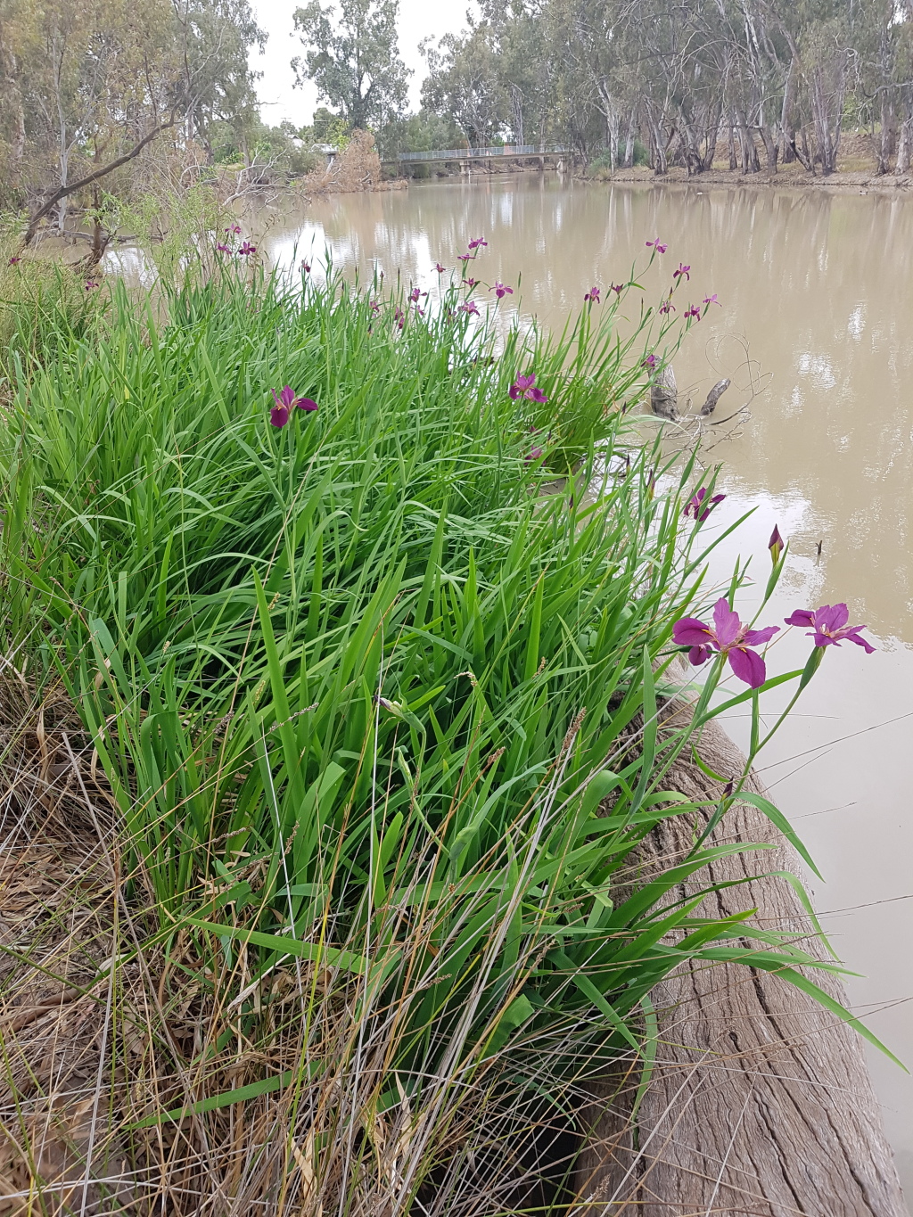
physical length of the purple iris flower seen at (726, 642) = 10 cm
